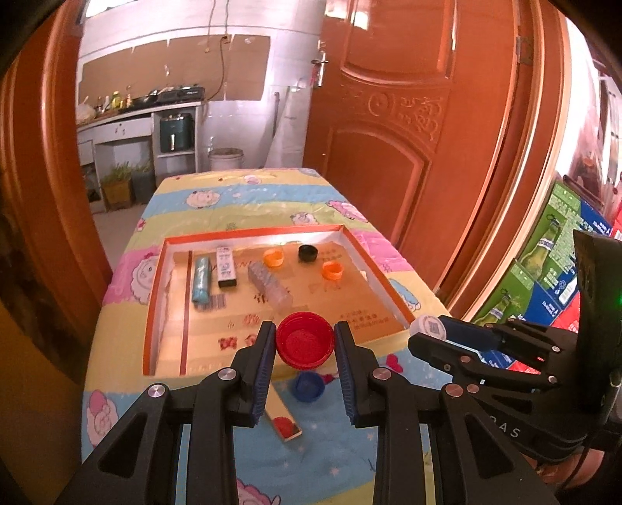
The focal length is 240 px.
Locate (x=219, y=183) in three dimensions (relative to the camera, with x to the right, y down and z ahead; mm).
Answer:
(-239, -224, 598)

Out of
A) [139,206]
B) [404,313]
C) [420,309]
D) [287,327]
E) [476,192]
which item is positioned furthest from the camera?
[139,206]

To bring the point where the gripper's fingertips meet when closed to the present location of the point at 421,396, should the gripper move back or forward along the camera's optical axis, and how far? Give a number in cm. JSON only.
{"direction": "back", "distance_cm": 6.2}

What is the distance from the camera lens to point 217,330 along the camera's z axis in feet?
0.816

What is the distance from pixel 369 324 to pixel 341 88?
0.932 m

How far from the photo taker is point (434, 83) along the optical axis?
0.467 meters

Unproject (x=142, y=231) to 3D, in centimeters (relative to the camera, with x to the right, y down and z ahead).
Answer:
(-32.5, -6.7, 38.9)

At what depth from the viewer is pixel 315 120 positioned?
3.157ft

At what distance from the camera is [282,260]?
35.4 centimetres

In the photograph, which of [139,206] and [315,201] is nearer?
[315,201]

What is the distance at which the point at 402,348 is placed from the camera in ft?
0.883

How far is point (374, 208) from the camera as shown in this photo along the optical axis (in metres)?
0.846

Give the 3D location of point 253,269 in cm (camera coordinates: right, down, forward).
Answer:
(-7.1, 0.5, 31.3)

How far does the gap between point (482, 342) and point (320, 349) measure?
128mm

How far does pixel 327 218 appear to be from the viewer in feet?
1.616

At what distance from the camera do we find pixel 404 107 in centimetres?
58.9

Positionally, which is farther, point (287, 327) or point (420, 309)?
point (420, 309)

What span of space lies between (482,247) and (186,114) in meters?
1.913

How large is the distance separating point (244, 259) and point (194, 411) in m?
0.310

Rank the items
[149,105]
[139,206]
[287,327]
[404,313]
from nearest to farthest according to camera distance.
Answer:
1. [287,327]
2. [404,313]
3. [149,105]
4. [139,206]

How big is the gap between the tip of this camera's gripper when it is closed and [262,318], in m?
0.156

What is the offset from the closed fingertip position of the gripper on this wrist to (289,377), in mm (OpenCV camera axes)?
(-17, 78, 93)

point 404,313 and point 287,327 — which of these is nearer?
point 287,327

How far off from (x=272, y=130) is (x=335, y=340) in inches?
89.98

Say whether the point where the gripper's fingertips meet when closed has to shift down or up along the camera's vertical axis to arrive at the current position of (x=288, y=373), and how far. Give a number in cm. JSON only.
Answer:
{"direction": "down", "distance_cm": 7.0}

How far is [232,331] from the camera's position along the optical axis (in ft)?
0.822

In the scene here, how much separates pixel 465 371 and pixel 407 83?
31.25 inches
